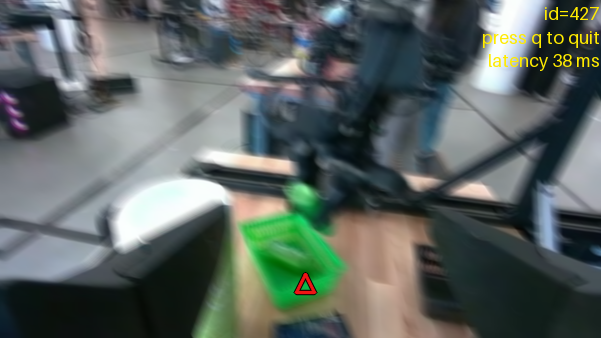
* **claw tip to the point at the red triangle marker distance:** 35 cm
